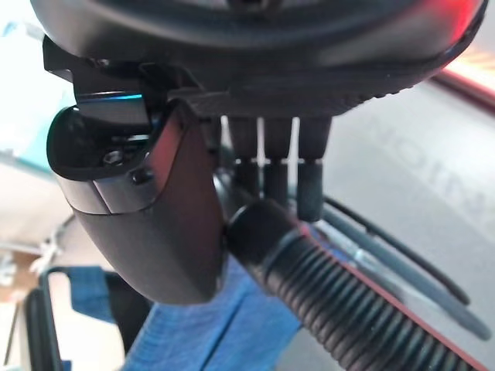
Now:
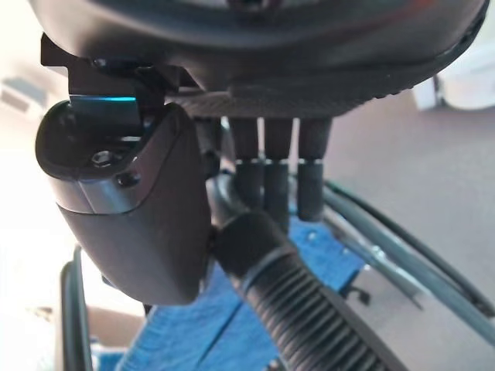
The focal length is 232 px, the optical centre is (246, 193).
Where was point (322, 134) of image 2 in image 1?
on the gripper
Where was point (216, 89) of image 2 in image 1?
on the gripper
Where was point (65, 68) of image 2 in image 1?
on the gripper
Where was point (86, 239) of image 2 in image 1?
on the gripper
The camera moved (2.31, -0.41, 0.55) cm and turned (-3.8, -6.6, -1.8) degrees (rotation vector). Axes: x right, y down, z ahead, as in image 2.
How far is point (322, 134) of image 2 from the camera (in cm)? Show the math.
Match in image 1: it moves with the camera, so can't triangulate
Depth ~ 12.1 cm
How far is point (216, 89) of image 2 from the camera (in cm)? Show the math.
Match in image 1: it moves with the camera, so can't triangulate
Depth ~ 6.2 cm
